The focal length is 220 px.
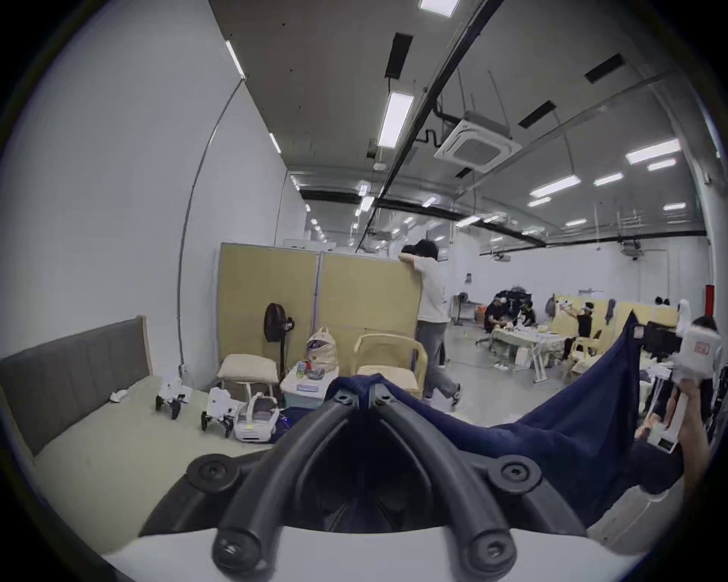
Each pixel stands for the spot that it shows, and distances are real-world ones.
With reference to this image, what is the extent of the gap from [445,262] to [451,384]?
21.276ft

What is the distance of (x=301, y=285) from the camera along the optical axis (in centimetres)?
194.1

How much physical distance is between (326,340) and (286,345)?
0.402 meters

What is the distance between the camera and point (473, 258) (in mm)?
7436

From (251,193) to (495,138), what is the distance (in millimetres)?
3320

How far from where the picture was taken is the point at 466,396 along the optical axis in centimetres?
214.6

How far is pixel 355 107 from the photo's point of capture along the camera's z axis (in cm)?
375.8

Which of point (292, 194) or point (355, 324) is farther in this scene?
point (292, 194)

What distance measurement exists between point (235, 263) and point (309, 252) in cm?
72.9

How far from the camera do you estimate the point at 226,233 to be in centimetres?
189.8

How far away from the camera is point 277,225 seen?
3.529 metres

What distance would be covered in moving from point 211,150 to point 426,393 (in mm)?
3055

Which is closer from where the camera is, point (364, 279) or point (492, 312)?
point (364, 279)

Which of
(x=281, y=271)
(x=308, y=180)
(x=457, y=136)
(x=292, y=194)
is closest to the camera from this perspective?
(x=281, y=271)

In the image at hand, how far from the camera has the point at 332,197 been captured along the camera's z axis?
20.379ft

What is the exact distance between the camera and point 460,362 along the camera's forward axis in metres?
3.345

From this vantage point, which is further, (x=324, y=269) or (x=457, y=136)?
(x=457, y=136)

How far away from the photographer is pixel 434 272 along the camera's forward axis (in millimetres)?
1865

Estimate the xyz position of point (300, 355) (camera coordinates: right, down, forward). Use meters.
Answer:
(-0.600, 0.602, 1.915)

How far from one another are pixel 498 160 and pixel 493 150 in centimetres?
27.5

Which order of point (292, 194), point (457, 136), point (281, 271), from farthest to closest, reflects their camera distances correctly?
1. point (292, 194)
2. point (457, 136)
3. point (281, 271)

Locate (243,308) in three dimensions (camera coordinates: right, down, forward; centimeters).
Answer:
(-113.2, 16.0, 183.4)

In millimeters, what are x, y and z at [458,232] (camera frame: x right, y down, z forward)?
(3530, -2232, 7328)
